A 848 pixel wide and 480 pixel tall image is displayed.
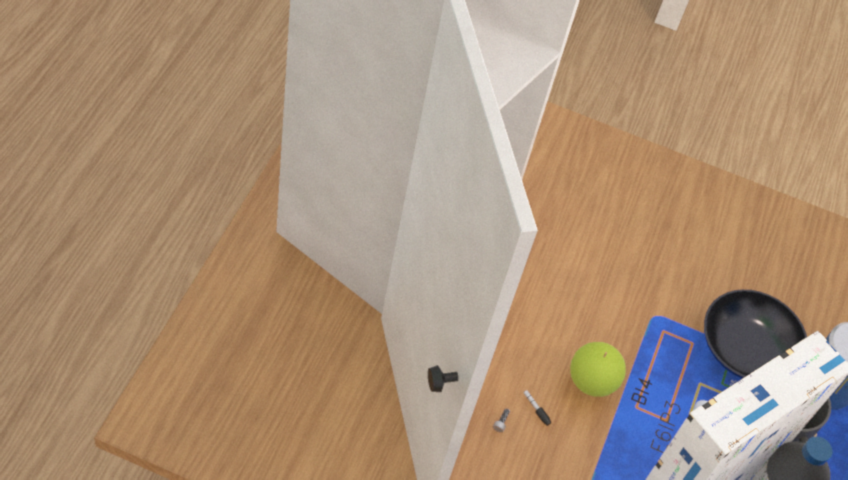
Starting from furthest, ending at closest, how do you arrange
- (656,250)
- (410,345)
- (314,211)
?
1. (656,250)
2. (314,211)
3. (410,345)

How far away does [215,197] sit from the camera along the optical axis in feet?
8.695

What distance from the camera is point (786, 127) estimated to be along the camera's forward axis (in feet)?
9.784

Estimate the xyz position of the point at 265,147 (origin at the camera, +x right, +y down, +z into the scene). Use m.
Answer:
(-0.347, -0.202, 2.744)

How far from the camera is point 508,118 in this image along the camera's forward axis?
1.681 m

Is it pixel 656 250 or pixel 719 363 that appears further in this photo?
pixel 656 250

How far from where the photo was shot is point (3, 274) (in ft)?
8.129

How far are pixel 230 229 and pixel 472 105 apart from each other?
2.170ft

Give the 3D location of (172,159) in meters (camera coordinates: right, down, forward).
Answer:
(-0.540, -0.173, 2.692)

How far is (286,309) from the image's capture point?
5.346 feet

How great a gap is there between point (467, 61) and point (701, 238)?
0.777 metres

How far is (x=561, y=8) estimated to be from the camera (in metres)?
1.490

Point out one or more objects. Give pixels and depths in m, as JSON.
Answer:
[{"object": "bowl", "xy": [750, 330], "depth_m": 1.700}]

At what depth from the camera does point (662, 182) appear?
6.021 ft

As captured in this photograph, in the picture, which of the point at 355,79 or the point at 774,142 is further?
the point at 774,142

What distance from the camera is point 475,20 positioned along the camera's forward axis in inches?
61.06

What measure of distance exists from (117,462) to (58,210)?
58.4 cm

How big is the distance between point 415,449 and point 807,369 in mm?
465
